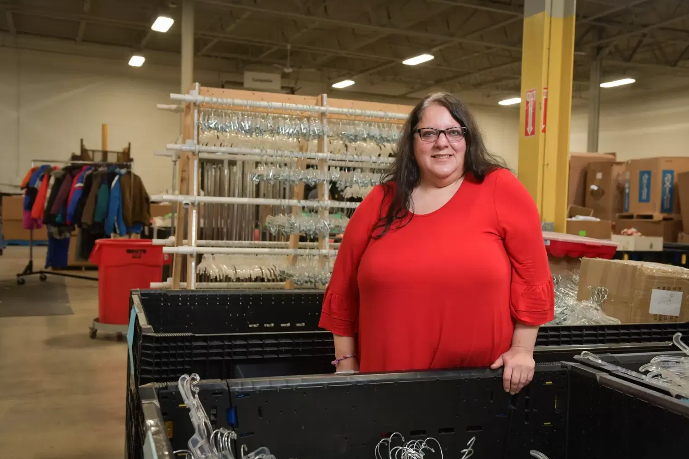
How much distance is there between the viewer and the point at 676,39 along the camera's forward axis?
1152 centimetres

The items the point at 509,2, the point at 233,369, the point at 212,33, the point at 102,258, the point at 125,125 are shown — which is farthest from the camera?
the point at 125,125

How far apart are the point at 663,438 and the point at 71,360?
4662 mm

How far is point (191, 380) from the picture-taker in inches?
47.3

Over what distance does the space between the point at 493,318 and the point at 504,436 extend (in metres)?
0.30

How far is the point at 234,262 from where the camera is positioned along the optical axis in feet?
13.7

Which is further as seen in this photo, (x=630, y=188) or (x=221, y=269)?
(x=630, y=188)

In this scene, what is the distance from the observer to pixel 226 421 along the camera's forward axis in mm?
1211

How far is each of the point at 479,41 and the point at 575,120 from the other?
7.63 m

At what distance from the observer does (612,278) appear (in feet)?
8.79

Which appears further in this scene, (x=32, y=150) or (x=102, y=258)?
(x=32, y=150)

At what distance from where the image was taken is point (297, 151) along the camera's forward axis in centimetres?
401

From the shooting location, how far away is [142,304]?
2.21 m

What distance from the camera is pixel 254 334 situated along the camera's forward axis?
5.78 feet

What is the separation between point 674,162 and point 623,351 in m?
6.67

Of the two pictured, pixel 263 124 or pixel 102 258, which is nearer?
pixel 263 124

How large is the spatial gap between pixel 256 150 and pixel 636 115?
1419cm

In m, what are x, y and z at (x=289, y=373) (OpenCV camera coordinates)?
(-0.17, 0.44, 1.86)

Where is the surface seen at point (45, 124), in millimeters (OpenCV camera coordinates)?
(-6830, -2407, 13728)

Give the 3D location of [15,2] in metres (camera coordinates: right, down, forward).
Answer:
(-5.91, -4.08, 10.79)

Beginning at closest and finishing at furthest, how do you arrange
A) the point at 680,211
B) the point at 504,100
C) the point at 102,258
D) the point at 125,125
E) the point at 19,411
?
the point at 19,411
the point at 102,258
the point at 680,211
the point at 125,125
the point at 504,100

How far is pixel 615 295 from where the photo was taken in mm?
2644

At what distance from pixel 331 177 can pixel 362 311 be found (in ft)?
7.66
